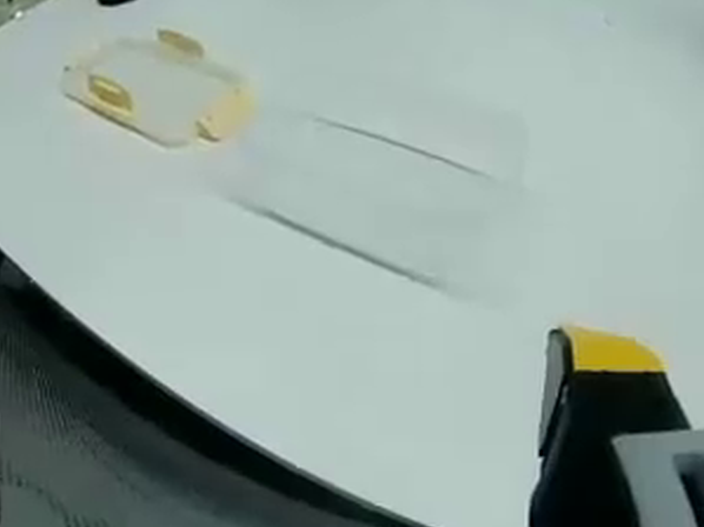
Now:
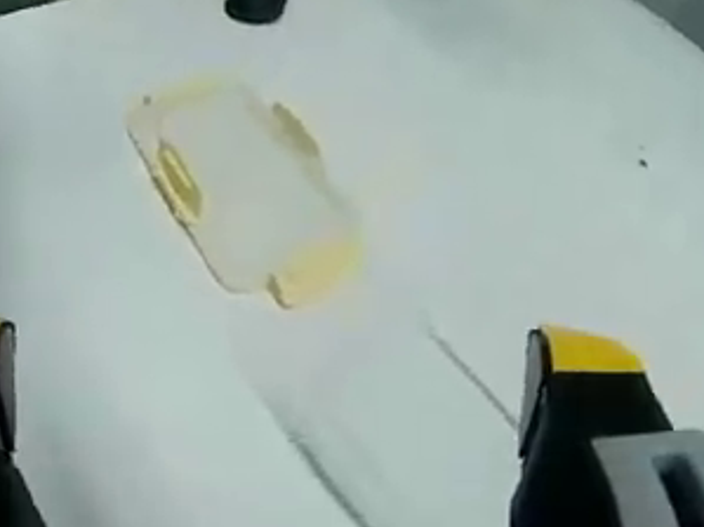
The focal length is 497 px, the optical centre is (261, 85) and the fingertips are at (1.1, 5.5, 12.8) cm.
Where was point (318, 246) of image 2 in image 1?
[224, 103]
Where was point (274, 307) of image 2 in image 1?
[207, 144]
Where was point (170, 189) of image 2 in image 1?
[105, 104]
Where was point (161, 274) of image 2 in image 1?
[119, 155]
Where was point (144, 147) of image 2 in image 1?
[76, 93]
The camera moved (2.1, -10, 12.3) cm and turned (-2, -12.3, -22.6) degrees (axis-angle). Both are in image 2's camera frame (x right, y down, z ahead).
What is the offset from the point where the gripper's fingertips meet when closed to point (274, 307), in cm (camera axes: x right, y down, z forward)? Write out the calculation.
Same point in image 1: (207, 144)
Lens distortion: too large to triangulate
Depth: about 27.2 cm
Right of the camera: about 0.7 cm
Down from the camera: about 13.1 cm
Offset = (right, down, depth) - fingertips = (0.7, 13.1, 27.2) - (1.1, 5.5, 12.8) = (-0.4, 7.6, 14.4) cm
Between the fingers? no
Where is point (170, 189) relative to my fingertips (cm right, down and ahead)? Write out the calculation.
Same point in image 1: (105, 104)
Lens distortion: small
Corrected for the turn = (105, 104) rotated by (2, 12.3, 22.6) degrees = (221, 48)
Shift in y = 48 - 189 = -141 px
Pixels from centre = 48 - 85 = -37 px
Depth = (focal length * move down - pixels from centre * move ahead) / shift = (497 * (-10) - (-37) * 12.3) / (-141) = (-4970 - (-455.1)) / (-141) = -4514.9 / (-141) = 32.0 cm
Right of the camera: about -6.0 cm
Down from the camera: about 6.9 cm
Offset = (right, down, depth) - fingertips = (-6.0, 6.9, 32.0) - (1.1, 5.5, 12.8) = (-7.1, 1.4, 19.2) cm
Between the fingers? no
